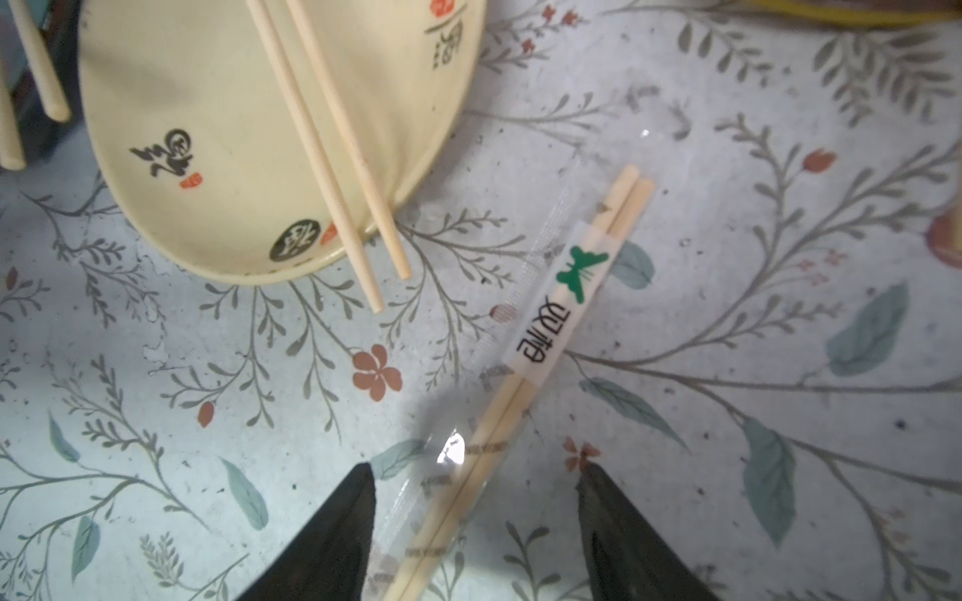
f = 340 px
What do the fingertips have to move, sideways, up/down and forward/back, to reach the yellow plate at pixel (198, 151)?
left by 0.106 m; up by 0.076 m; forward by 0.072 m

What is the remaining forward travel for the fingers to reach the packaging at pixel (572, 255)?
0.030 m

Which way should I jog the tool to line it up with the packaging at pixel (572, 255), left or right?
right

